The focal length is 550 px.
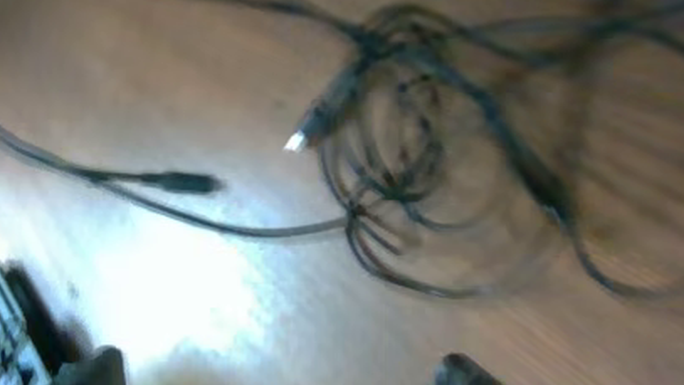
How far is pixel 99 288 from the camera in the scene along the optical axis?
0.442 meters

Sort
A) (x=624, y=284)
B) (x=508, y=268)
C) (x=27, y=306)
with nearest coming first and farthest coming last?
(x=624, y=284) → (x=508, y=268) → (x=27, y=306)

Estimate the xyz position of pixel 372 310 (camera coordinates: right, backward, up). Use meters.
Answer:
(0.015, -0.299, -0.063)

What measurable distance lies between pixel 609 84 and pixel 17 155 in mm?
559

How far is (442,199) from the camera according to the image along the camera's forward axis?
0.285m

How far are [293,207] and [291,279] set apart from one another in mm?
44

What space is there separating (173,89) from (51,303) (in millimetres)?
238

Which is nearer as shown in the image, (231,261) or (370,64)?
(370,64)

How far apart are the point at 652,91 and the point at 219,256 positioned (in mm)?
264

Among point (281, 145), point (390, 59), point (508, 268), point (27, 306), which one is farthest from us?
point (27, 306)

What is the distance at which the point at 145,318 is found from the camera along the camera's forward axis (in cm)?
40.4

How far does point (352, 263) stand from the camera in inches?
12.21

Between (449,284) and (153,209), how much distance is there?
0.244 meters

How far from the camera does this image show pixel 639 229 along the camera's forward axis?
0.776ft

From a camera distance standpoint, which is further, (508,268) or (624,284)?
(508,268)

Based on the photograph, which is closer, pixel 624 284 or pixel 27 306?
pixel 624 284

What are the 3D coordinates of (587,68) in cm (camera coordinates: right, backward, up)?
(10.9, -25.4, 5.6)

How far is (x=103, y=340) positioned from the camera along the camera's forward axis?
430 mm

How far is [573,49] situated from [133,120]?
336mm

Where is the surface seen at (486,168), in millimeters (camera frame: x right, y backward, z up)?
(70, -275, 12)

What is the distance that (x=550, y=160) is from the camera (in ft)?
0.848

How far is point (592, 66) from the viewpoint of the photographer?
253 millimetres

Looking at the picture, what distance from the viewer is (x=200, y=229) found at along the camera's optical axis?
381 millimetres
